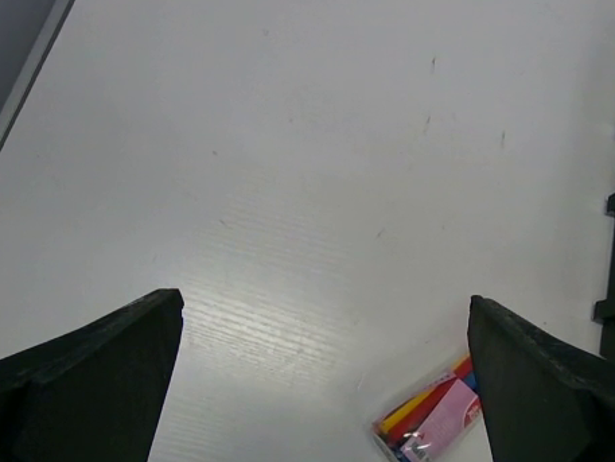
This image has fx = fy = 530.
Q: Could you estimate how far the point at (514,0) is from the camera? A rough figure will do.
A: 467 millimeters
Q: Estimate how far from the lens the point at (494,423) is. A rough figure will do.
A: 118 millimeters
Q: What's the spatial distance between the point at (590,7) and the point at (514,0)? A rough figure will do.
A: 72 millimeters
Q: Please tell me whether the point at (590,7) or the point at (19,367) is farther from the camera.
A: the point at (590,7)
